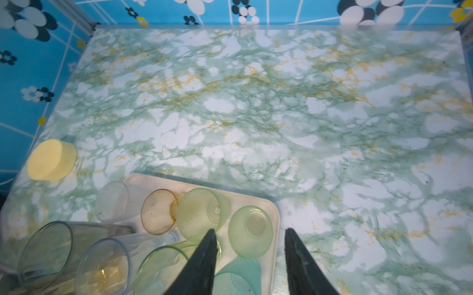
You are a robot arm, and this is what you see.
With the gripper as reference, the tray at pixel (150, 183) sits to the left.
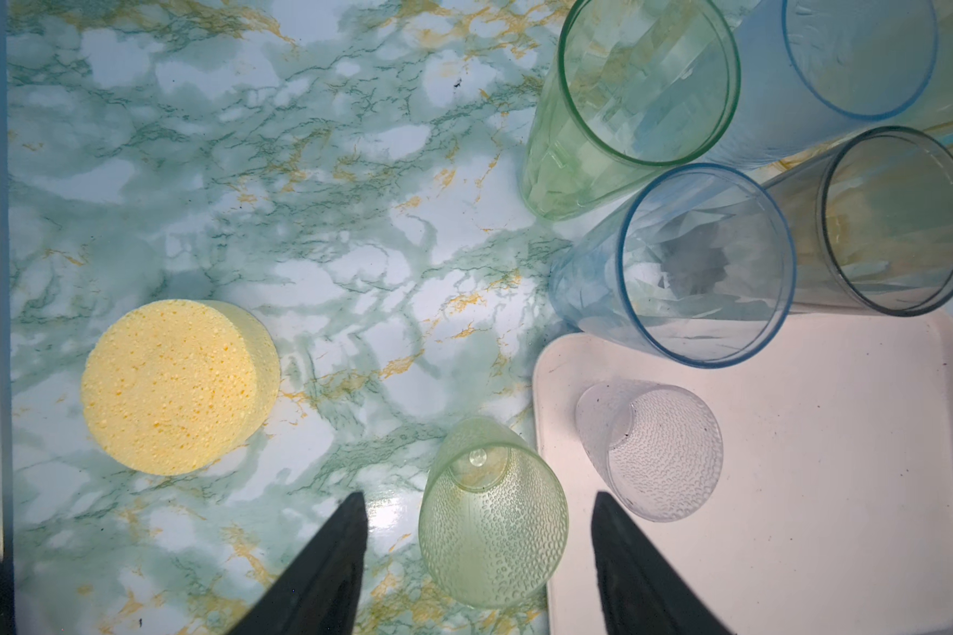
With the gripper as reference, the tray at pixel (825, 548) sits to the right.
